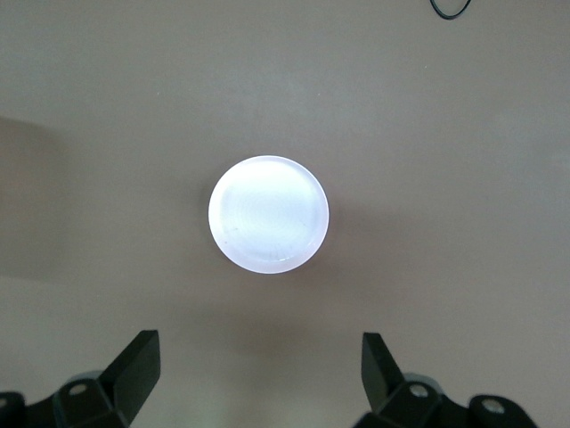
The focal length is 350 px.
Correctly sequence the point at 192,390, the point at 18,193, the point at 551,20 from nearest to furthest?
the point at 551,20
the point at 18,193
the point at 192,390

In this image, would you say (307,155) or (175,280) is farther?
(175,280)

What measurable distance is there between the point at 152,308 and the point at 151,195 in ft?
0.64

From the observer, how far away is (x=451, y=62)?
0.50 metres

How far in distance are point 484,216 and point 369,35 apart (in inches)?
12.91

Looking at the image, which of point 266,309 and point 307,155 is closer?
point 307,155

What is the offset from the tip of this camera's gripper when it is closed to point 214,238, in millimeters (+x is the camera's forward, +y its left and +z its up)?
(377, 104, 24)

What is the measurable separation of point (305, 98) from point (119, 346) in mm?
520

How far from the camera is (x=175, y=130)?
0.53 meters

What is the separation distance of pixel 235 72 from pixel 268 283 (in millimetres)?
331

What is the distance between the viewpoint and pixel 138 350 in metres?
0.13

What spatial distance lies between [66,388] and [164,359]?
55.4cm

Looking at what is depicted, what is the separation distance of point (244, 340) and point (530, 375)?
0.50 metres

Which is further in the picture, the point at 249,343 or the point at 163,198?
the point at 249,343

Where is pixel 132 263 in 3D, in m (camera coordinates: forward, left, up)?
(0.567, 0.256, -0.079)

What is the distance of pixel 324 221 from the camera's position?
0.53m

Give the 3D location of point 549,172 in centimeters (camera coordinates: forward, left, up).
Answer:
(52.5, -40.2, 6.6)

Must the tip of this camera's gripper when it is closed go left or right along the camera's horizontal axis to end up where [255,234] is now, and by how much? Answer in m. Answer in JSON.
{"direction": "left", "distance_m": 0.040}

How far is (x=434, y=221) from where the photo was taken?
543mm

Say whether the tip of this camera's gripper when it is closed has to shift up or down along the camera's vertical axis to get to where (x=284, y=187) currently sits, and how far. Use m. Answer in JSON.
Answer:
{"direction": "up", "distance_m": 0.102}

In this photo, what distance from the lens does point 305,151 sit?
0.53 meters

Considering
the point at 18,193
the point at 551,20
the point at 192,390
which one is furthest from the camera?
the point at 192,390

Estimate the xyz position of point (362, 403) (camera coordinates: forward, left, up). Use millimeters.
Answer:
(604, -133, -331)

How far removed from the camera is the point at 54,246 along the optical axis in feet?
1.85

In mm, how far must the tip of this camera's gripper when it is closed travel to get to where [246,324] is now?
441

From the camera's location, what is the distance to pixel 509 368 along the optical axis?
1.929 feet

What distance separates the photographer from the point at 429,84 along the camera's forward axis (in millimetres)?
504
